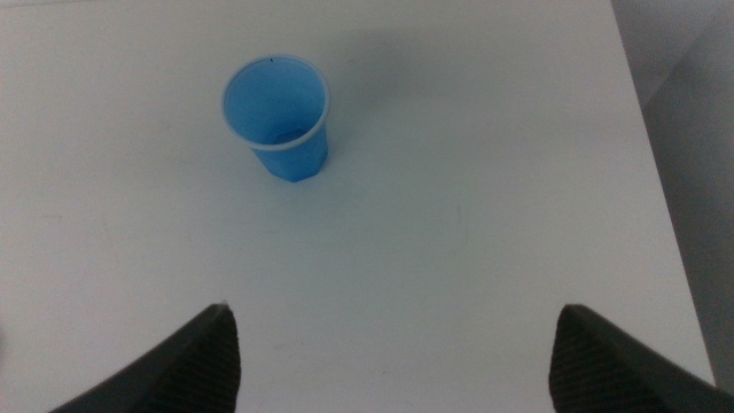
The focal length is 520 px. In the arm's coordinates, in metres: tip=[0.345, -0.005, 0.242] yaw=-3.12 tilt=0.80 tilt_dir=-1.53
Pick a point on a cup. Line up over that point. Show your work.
Cup: pixel (278, 115)
Going straight down, the gripper lands: below the image
Error right in the image ≈ -0.080 m
Error up in the image ≈ 0.216 m
Image right, in the arm's axes = (cos(yaw), sin(yaw)) = (cos(-3.12), sin(-3.12)) = (-1.000, -0.022)
Image up, in the arm's axes = (-sin(yaw), cos(yaw)) = (0.022, -1.000)
Move = error right · image right + error up · image up = -0.080 · (-1.000, -0.022) + 0.216 · (0.022, -1.000) = (0.085, -0.214) m
Target = tip + move = (0.345, -0.005) + (0.085, -0.214) = (0.430, -0.219) m
Length of the move = √(0.085² + (-0.214)²) = 0.230 m
Already lined up (within 0.02 m)? 0.230 ≥ 0.02, so no
